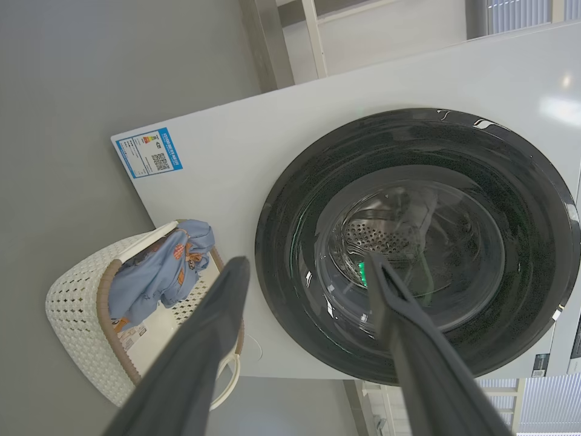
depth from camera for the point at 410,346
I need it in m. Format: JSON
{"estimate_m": 0.067}
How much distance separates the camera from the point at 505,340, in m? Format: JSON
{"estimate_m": 0.436}
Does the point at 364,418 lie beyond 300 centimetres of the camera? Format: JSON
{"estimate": false}
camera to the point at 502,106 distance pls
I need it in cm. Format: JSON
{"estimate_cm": 32.0}
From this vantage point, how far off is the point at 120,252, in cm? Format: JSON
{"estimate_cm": 37.0}
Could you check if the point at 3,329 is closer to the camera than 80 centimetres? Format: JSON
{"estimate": true}
